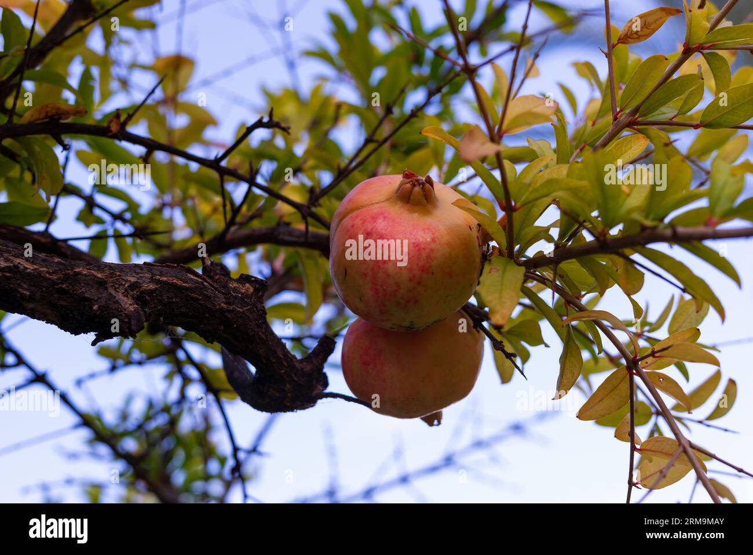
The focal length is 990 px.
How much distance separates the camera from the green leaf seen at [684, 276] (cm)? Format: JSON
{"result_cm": 49.4}

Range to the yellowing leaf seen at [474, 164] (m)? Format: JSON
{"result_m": 0.513}

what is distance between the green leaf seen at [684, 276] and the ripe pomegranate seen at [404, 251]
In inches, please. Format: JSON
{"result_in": 5.8}

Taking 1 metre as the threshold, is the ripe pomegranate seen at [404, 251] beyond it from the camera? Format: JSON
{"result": false}

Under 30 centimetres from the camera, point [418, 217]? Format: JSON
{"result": false}

